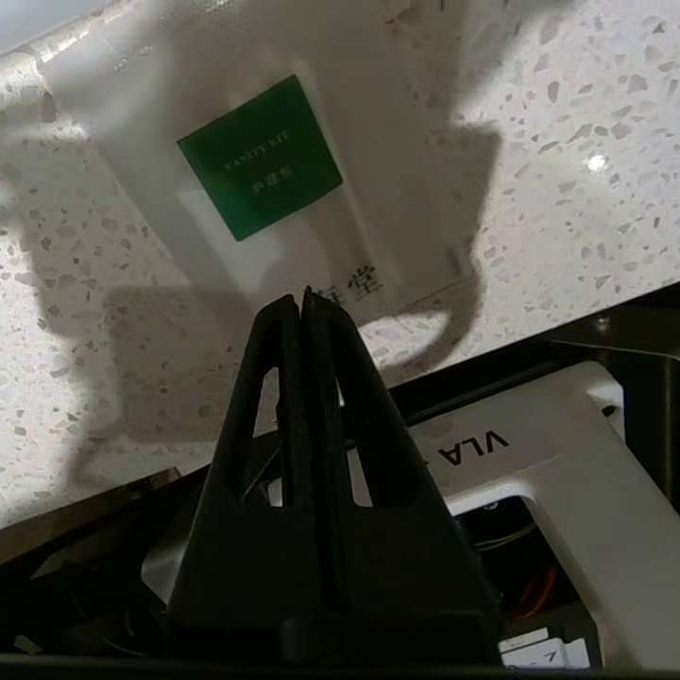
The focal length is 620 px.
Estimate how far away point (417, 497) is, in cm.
8.5
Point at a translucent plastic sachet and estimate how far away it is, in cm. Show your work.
Location: (306, 143)
Opposite edges: (139, 207), (408, 92)
Span in pixels = √((408 − 139)² + (207 − 92)²) = 293 px
True span ≈ 6.7 cm
Depth = focal length × true span ÷ span in pixels = 620 × 6.7 ÷ 293 = 14.2 cm
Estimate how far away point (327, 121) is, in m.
0.139
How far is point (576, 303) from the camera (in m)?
0.182
